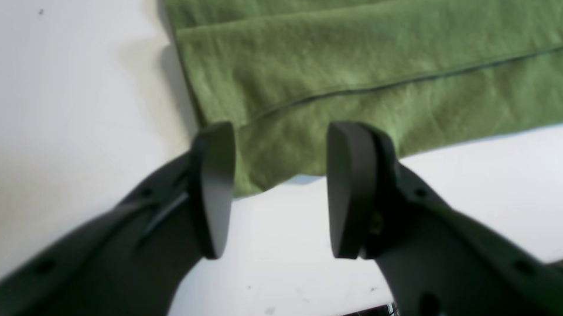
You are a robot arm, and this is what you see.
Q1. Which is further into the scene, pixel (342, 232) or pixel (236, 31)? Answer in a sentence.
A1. Of pixel (342, 232) and pixel (236, 31), the one farther from the camera is pixel (236, 31).

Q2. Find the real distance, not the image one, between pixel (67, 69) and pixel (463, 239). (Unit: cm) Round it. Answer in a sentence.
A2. A straight line from pixel (67, 69) to pixel (463, 239) would be 20 cm long.

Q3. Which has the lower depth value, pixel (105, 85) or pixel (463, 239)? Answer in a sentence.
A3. Looking at pixel (105, 85) and pixel (463, 239), the camera sits closer to pixel (463, 239).

